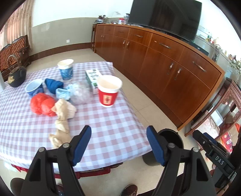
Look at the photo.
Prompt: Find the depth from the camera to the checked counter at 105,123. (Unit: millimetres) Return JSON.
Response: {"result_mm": 246}

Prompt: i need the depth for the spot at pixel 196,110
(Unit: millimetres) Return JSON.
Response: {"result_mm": 597}

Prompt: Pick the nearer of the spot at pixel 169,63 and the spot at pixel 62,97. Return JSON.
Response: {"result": "spot at pixel 62,97"}

